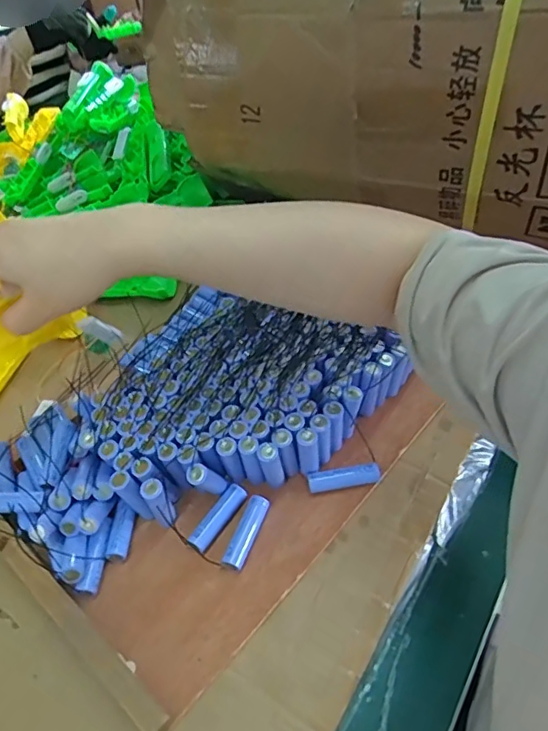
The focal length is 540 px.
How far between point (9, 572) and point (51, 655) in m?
0.086

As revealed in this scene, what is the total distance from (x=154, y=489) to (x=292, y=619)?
152mm

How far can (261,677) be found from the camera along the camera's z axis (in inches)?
15.93

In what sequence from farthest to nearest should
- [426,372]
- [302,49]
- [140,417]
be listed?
[302,49]
[140,417]
[426,372]

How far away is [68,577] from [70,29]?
110.3 cm

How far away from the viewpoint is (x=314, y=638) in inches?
16.61

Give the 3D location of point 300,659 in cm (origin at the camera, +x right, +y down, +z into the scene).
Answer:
(2.0, 22.6, 41.3)

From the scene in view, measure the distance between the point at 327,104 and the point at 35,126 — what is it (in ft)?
2.297

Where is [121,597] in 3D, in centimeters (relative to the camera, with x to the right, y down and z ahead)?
(-12.7, 19.3, 44.6)

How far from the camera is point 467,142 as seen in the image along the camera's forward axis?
534 millimetres

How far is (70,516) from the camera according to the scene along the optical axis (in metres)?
0.458

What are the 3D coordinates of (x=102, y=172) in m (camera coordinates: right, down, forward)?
(-0.271, -0.306, 0.848)

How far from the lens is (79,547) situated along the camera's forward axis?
0.452 metres

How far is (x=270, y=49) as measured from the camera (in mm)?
559

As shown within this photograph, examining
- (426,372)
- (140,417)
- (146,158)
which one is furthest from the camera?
(146,158)

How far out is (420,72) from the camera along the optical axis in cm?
50.6

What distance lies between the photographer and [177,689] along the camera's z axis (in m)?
0.398

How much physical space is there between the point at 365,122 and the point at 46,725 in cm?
59.9

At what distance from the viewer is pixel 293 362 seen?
51.5 centimetres

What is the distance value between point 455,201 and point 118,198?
0.482 m

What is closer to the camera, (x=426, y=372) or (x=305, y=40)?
(x=426, y=372)

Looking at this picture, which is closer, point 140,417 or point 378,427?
point 140,417

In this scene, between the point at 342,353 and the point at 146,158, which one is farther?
the point at 146,158
